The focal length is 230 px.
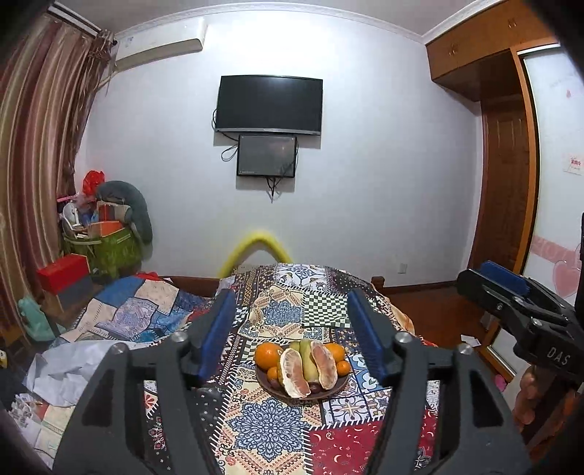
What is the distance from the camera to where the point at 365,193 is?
1623 mm

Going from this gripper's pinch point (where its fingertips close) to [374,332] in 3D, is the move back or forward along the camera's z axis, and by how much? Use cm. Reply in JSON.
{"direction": "back", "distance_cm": 5.4}

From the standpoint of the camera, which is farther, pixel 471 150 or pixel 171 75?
pixel 471 150

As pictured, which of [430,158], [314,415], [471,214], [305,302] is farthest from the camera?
[471,214]

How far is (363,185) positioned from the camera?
1.603m

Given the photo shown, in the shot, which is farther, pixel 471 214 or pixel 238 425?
pixel 471 214

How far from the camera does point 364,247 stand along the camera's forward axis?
1740mm

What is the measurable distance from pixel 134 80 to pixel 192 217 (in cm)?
134.8

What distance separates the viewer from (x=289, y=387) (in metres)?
0.324

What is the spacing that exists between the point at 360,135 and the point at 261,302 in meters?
1.407

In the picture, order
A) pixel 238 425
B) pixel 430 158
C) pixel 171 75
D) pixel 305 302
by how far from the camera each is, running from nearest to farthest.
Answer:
pixel 238 425
pixel 305 302
pixel 171 75
pixel 430 158

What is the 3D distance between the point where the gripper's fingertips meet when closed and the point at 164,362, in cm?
8.5

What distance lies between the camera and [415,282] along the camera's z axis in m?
1.911

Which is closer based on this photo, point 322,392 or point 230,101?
point 322,392

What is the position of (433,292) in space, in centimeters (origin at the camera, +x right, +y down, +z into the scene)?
(142.2, 57.2, 191.0)

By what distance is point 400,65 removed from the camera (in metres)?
1.353

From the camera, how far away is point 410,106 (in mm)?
1459

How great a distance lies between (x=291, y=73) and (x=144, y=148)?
4.063 feet

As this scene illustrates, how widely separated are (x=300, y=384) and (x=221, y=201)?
1399mm

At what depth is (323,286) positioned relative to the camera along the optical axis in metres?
0.785

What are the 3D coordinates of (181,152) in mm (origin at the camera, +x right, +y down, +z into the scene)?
(-806, -602, 1410)

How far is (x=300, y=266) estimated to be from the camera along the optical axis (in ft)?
2.901

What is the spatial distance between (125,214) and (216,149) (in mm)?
822

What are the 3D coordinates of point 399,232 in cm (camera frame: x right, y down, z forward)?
(89.9, -2.6, 174.0)

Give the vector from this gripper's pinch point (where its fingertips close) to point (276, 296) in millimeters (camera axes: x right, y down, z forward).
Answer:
(-51, 159, 571)

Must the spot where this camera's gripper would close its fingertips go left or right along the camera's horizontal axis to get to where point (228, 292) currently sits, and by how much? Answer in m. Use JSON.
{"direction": "left", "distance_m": 0.035}

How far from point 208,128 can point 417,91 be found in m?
1.742
